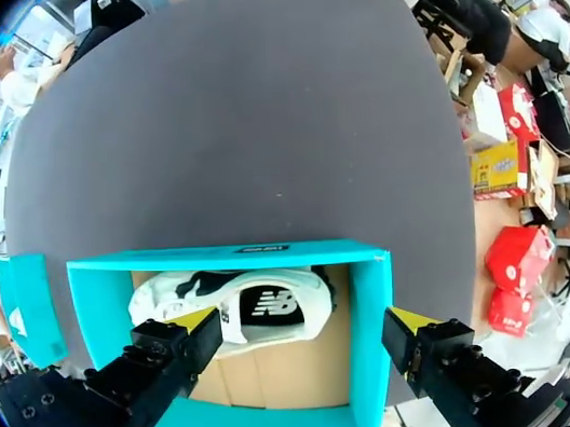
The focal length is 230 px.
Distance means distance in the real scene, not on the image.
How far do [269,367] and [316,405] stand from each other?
0.385 ft

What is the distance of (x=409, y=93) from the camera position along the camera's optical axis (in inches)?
12.13

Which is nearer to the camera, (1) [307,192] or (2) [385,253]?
(2) [385,253]

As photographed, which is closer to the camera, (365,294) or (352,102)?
(365,294)

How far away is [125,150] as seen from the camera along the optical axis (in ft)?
1.109

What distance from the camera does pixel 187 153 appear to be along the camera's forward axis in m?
0.326

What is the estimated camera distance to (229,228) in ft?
1.033

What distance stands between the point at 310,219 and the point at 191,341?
247mm

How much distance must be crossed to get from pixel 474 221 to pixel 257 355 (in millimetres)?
419

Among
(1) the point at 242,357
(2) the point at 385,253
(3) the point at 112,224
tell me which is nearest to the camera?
(2) the point at 385,253

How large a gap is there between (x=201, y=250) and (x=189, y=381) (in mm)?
220

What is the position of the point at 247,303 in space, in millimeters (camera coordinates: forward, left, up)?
(260, 47, -109)

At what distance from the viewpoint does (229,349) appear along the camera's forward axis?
201 mm

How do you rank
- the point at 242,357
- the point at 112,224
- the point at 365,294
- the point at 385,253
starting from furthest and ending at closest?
the point at 112,224, the point at 242,357, the point at 365,294, the point at 385,253

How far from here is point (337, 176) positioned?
309 mm

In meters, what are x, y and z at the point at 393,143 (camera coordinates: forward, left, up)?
(0.306, -0.161, 0.107)

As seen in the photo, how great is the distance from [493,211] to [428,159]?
4.072ft

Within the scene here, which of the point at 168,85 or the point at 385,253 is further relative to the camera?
the point at 168,85

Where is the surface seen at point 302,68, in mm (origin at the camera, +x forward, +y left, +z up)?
(322, -24, 240)

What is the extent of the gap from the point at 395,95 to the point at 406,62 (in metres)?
0.097

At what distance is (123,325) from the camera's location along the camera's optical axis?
0.268m

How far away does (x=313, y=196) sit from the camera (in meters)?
0.309

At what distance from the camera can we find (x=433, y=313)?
0.287m
